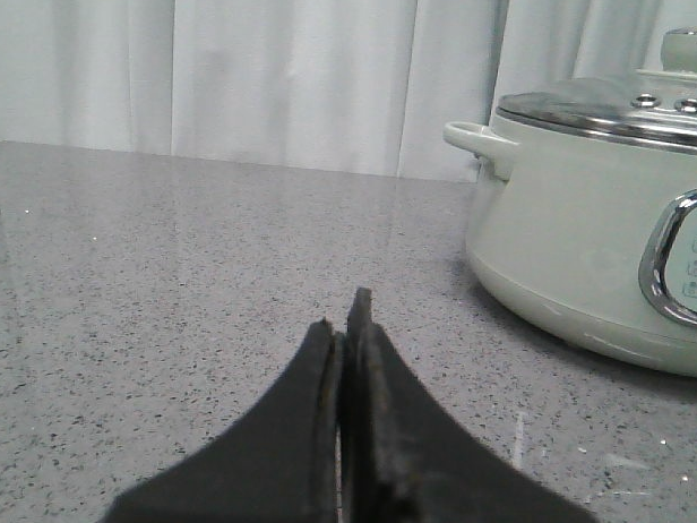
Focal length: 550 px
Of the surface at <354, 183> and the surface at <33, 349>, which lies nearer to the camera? the surface at <33, 349>
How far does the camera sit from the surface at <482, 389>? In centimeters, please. 30 cm
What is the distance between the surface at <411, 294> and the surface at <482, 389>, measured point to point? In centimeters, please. 12 cm
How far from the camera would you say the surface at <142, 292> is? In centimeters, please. 37 cm
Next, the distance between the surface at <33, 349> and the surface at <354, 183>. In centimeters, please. 48 cm
